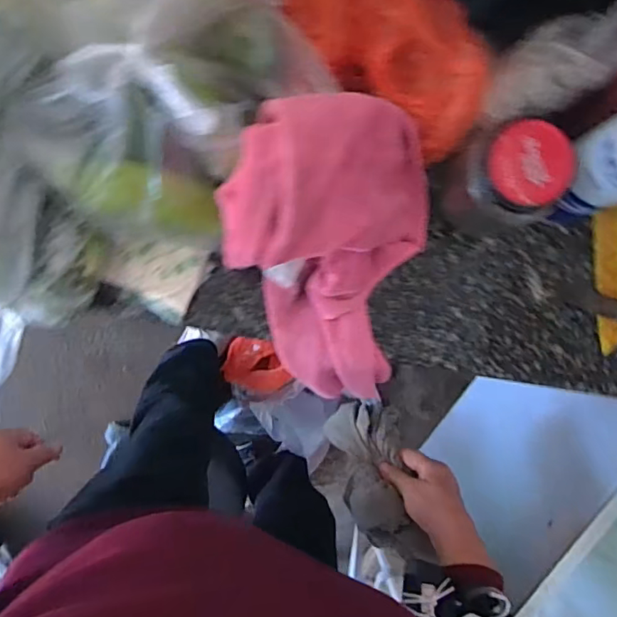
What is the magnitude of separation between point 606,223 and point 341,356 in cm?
29.1

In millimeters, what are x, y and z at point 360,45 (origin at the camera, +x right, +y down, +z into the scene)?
(43, -217, 478)

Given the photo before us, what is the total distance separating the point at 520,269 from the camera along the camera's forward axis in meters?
0.55

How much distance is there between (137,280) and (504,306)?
0.36 metres

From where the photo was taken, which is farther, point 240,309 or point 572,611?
point 572,611

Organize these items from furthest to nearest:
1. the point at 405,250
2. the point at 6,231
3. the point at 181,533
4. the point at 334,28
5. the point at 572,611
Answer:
the point at 572,611
the point at 405,250
the point at 334,28
the point at 6,231
the point at 181,533

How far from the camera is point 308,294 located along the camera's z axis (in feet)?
1.68

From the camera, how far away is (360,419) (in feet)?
2.14

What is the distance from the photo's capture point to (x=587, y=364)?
0.56 metres

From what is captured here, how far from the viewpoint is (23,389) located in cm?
121.2

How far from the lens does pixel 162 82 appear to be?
13.14 inches

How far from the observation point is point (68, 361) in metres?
1.25

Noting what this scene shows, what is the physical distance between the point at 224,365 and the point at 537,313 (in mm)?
763

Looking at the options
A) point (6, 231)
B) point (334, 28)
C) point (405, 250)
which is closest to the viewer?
point (6, 231)

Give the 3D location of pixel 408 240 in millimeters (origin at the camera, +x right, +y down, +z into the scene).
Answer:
(94, -62, 529)

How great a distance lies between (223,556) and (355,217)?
0.27m

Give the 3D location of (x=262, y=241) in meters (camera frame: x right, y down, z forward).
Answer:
(-0.034, -0.048, 0.405)

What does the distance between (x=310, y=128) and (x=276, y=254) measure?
91 millimetres

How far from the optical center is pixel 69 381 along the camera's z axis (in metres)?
1.25

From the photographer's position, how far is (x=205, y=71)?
41.4 centimetres

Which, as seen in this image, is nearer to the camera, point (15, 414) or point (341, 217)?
point (341, 217)

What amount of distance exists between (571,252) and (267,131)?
1.130 feet

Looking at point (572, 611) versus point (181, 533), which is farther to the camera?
point (572, 611)
